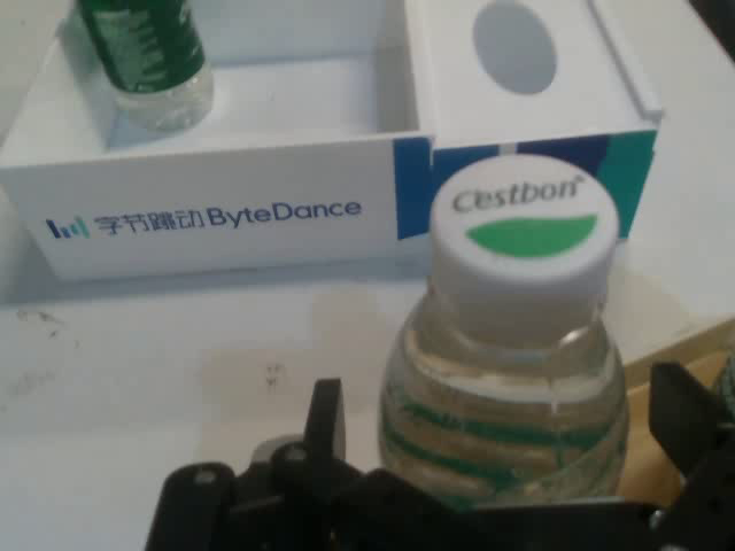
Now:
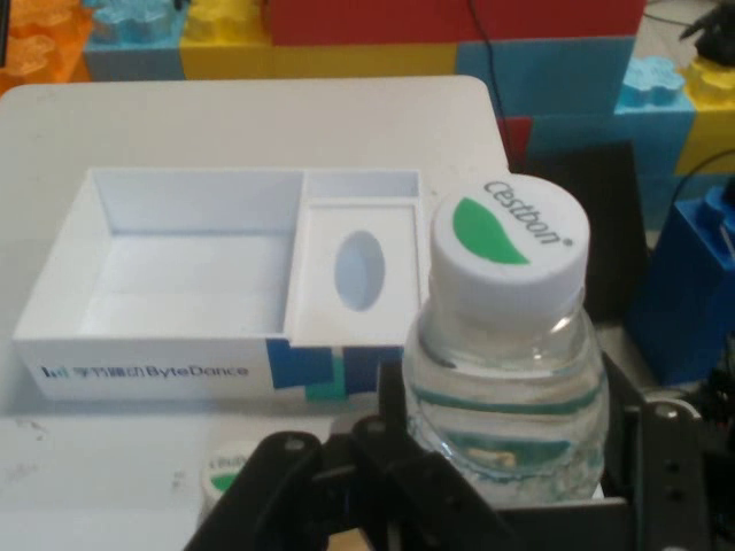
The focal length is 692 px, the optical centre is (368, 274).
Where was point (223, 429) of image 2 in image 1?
[328, 302]
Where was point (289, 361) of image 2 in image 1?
[428, 181]
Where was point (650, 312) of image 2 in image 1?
out of view
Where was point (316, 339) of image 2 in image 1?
[471, 137]
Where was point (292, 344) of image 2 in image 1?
[435, 148]
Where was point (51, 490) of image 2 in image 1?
[78, 404]
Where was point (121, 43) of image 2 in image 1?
out of view
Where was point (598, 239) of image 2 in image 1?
hidden
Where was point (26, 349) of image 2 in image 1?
[19, 188]
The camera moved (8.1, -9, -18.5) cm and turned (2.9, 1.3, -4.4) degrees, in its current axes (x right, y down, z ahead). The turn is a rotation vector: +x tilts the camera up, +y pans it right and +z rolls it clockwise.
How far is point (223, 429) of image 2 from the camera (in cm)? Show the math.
In image 1: (328, 302)
Lens distortion: small
With the camera's turn undone = (328, 302) rotated by (-2.9, -1.3, 4.4) degrees = (309, 333)
Shift in y = 333 - 429 = -96 px
Pixels from centre = 333 - 274 = 59 px
Depth = (focal length * move down - pixels from centre * move ahead) / shift = (692 * (-9) - 59 * (-18.5)) / (-96) = (-6228 - (-1091.5)) / (-96) = -5136.5 / (-96) = 53.5 cm
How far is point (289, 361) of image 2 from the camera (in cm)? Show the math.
In image 1: (428, 181)
Lens distortion: small
With the camera's turn undone = (428, 181) rotated by (-2.9, -1.3, 4.4) degrees = (418, 221)
Shift in y = 221 - 361 = -140 px
Pixels from centre = 221 - 274 = -53 px
Depth = (focal length * move down - pixels from centre * move ahead) / shift = (692 * (-9) - (-53) * (-18.5)) / (-140) = (-6228 - 980.5) / (-140) = -7208.5 / (-140) = 51.5 cm
